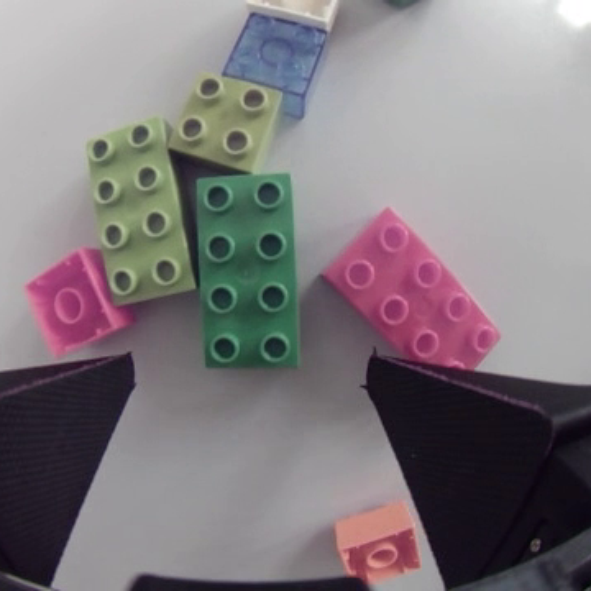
**Suppose a bug flipped the camera feed horizontally. Would the small orange brick located at (x=375, y=532) then show up to the right or left of the long green brick located at (x=248, y=253)?**
Left.

**If I poke the left side of the small light green brick located at (x=225, y=128), as seen in the image, does it move closer to the small orange brick located at (x=375, y=532)?**
Yes.

**Trimming the image upward from its lower edge, which of the long green brick located at (x=248, y=253) or the small orange brick located at (x=375, y=532) is the last to be trimmed off?**
The long green brick.

